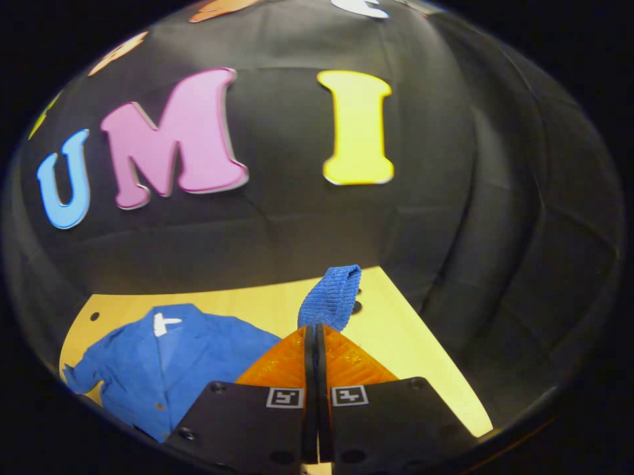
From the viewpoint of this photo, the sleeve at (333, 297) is 0.162 meters away.
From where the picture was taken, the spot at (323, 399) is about 0.060 meters away.
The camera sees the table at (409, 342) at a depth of 0.369 meters.
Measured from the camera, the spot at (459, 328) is 0.611 meters away.
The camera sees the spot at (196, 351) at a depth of 0.341 meters.
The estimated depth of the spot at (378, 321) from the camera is 0.441 meters.
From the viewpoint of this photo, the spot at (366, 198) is 0.496 meters away.
